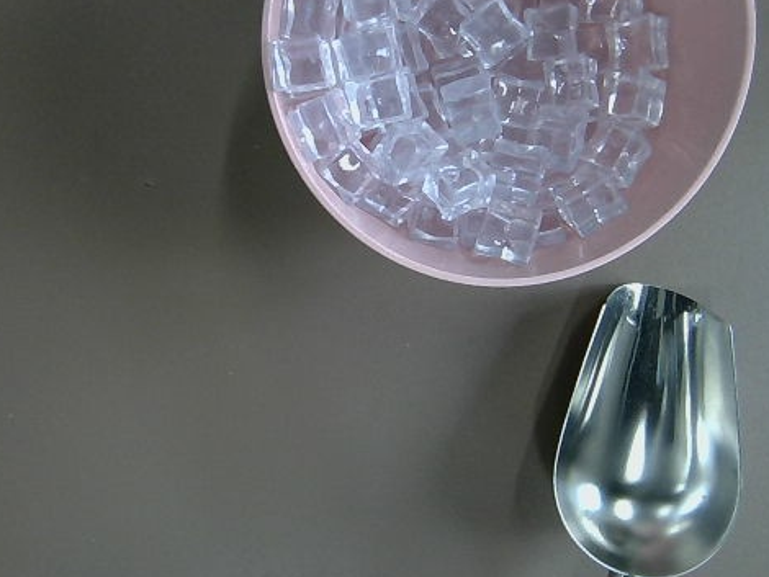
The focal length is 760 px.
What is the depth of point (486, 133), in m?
0.345
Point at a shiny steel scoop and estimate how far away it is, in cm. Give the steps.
Location: (647, 466)
Edge pixels: (555, 473), (738, 473)
Size in pixels = 738 − 555 = 183 px
True size ≈ 9.6 cm
Depth = focal length × true size ÷ size in pixels = 760 × 9.6 ÷ 183 = 39.9 cm
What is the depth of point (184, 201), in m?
0.408
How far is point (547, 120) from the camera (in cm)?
35.1
